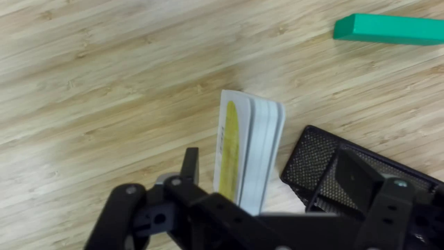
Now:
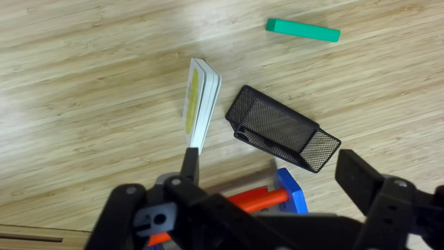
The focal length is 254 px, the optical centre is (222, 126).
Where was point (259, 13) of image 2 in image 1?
[321, 15]
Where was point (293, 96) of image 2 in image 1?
[388, 137]
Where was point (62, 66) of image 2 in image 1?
[35, 119]
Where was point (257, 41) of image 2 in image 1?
[322, 56]
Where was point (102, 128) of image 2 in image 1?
[94, 208]
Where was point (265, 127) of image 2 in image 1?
hidden
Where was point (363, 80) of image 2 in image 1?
out of view
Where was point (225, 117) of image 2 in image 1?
[280, 178]
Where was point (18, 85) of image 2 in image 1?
out of view
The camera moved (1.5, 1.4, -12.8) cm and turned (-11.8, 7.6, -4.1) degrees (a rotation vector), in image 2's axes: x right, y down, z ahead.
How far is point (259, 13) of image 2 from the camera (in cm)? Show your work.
Match in image 1: (321, 15)
Lens distortion: small
With the camera's turn undone = (321, 15) rotated by (11.8, -7.6, 4.1) degrees = (303, -40)
Shift in y = -40 - 13 = -53 px
Pixels from centre = -40 - 126 = -166 px
Depth = (focal length × move down - pixels from centre × move ahead) / shift = (254 × 1.4 - (-166) × (-12.8)) / (-53) = (355.6 - 2124.8) / (-53) = -1769.2 / (-53) = 33.4 cm
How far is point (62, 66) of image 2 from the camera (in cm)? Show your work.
Match in image 1: (35, 119)
Lens distortion: small
With the camera's turn undone = (35, 119) rotated by (11.8, -7.6, 4.1) degrees = (-28, 44)
Shift in x = -28 - 62 = -90 px
Pixels from centre = -28 - 222 = -250 px
Depth = (focal length × move right - pixels from centre × move ahead) / shift = (254 × 1.5 - (-250) × (-12.8)) / (-90) = (381 - 3200) / (-90) = -2819 / (-90) = 31.3 cm
